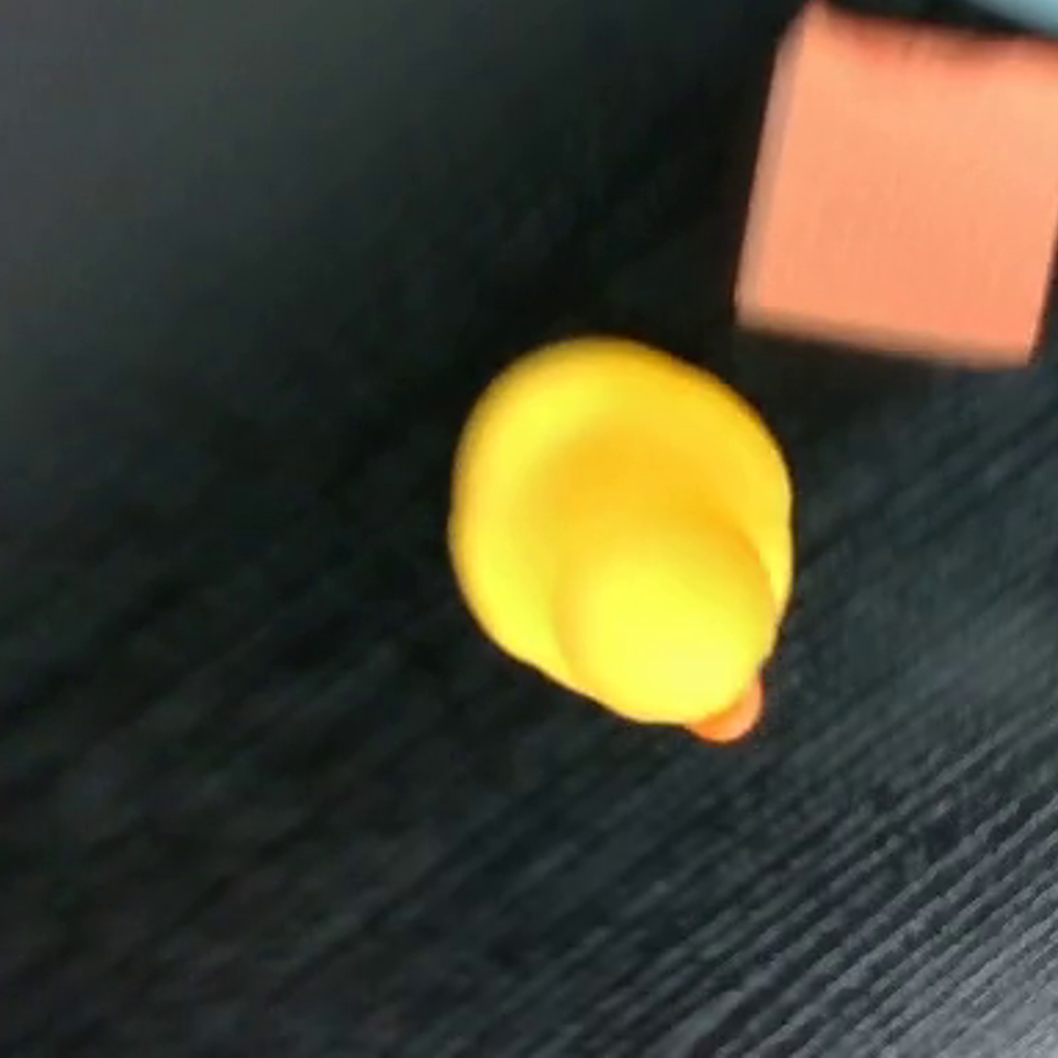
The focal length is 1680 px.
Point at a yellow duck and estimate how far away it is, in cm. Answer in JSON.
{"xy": [620, 493], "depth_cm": 23.5}
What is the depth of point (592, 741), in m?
0.269
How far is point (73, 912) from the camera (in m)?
0.262
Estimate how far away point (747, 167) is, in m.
0.270
